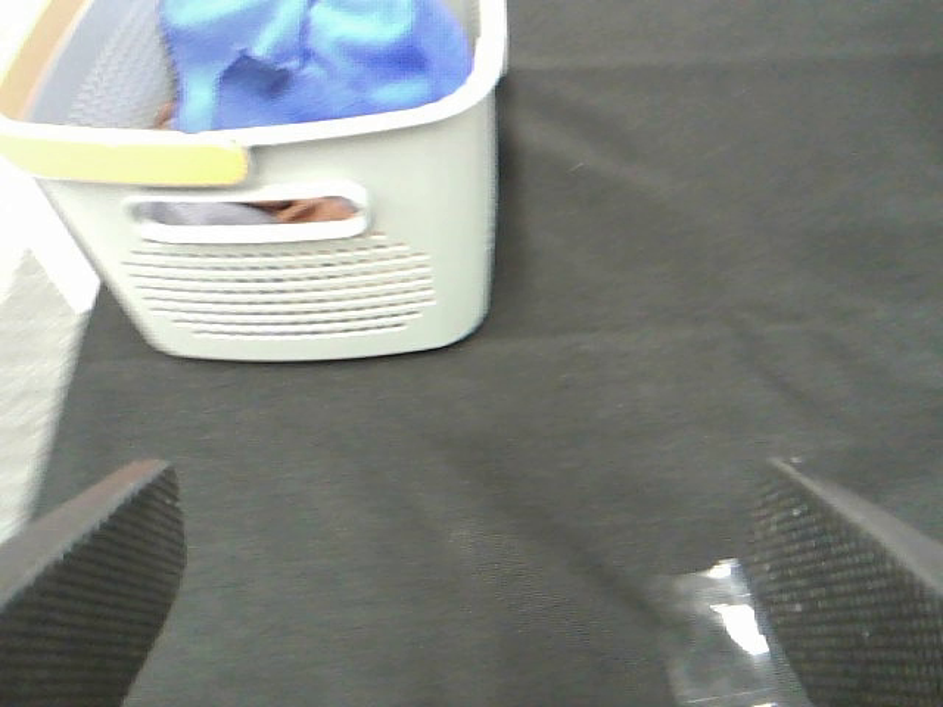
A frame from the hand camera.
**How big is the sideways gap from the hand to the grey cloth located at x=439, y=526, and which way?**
1.3 cm left

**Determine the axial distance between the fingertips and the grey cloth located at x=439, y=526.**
24.0 cm

